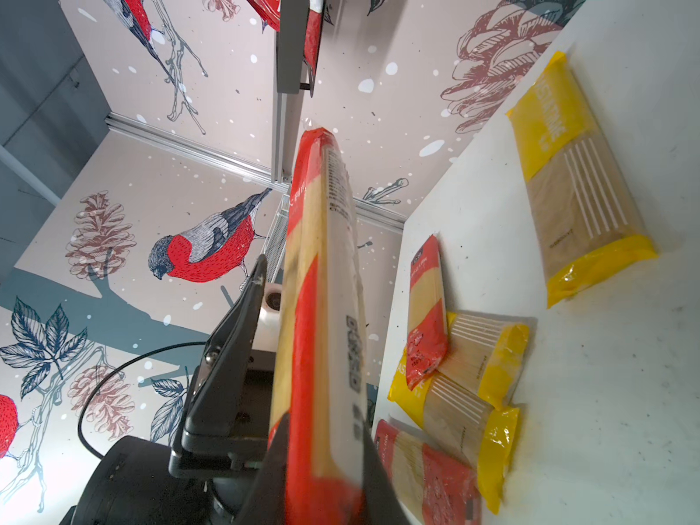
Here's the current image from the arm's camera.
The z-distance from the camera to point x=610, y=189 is two hundred seventy-four millimetres.
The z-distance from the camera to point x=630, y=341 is two hundred forty-five millimetres.
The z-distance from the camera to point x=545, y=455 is two hundred seventy-nine millimetres.
